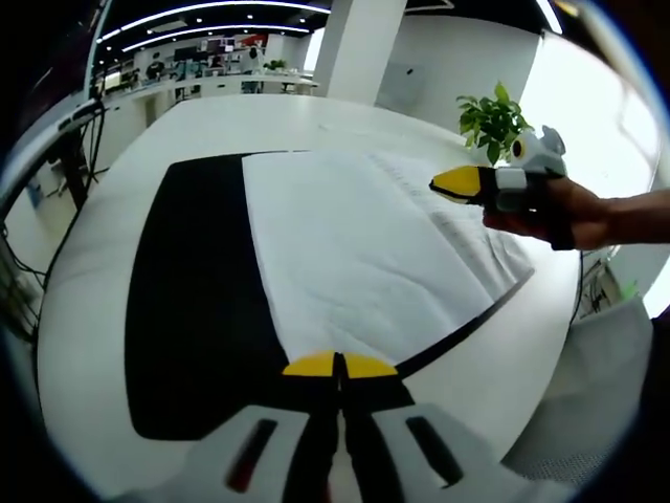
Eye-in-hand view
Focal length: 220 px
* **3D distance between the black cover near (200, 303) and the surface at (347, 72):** 2.947 m
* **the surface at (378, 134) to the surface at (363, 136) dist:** 0.082 m
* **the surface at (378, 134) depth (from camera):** 0.505 m
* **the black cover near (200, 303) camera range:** 0.122 m
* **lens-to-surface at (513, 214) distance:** 0.172 m
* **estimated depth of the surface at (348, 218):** 0.212 m
